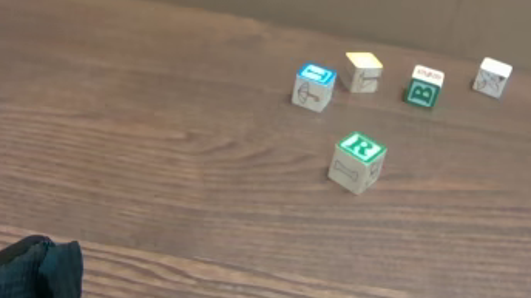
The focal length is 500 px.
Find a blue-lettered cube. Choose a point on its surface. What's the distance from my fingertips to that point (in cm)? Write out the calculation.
Where the fingertips would meet: pixel (298, 267), depth ≈ 9.5 cm
Blue-lettered cube: pixel (314, 77), depth ≈ 45.0 cm
Ahead = object depth - fingertip depth = 45.0 - 9.5 = 35.5 cm
Right of the fingertips ≈ 1.0 cm
Down from the fingertips ≈ -4.5 cm
Distance = √(ahead² + right² + down²) = √(35.5² + 1.0² + (-4.5)²) = 35.8 cm
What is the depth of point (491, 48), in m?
0.620
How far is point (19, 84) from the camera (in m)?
0.417
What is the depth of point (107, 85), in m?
0.437
